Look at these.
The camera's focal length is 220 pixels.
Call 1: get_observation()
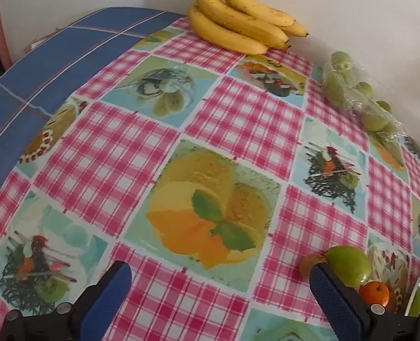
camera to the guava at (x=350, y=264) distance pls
About 15.0 centimetres
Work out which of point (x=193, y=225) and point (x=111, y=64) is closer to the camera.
Point (x=193, y=225)
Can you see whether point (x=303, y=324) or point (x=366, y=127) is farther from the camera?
Point (x=366, y=127)
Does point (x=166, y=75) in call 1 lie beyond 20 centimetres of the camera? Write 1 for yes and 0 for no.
1
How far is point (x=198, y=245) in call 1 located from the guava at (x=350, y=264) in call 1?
About 14.0 centimetres
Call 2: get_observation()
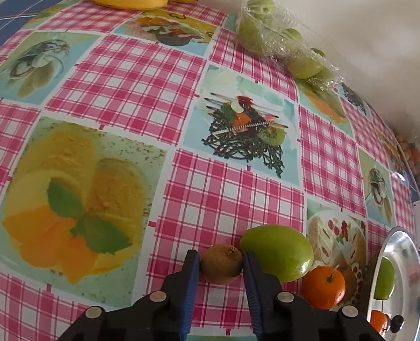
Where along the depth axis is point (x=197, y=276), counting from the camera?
About 10.1 centimetres
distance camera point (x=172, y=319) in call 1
About 13.6 centimetres
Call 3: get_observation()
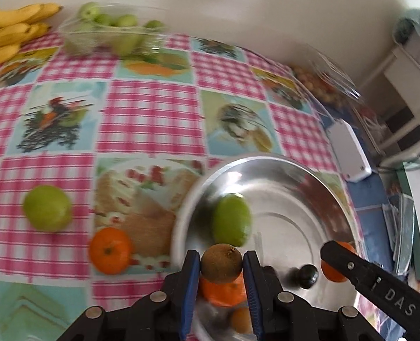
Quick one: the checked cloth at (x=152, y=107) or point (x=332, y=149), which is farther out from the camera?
Point (x=332, y=149)
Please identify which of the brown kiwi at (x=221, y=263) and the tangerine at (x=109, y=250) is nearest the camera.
The brown kiwi
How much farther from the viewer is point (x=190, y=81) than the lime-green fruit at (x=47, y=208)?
About 17.2 centimetres
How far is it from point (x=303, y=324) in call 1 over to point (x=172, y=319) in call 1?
About 11.8 centimetres
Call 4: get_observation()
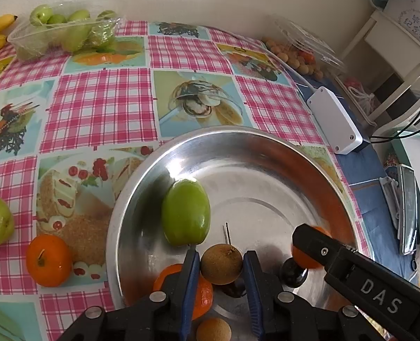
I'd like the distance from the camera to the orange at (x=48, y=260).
About 10.0 centimetres
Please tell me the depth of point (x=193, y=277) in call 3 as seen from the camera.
About 8.8 centimetres
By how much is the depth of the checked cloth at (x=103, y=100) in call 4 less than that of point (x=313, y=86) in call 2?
7.8 centimetres
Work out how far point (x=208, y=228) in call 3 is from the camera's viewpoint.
About 19.6 centimetres
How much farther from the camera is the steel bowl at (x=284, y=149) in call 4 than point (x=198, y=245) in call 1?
4.0 centimetres
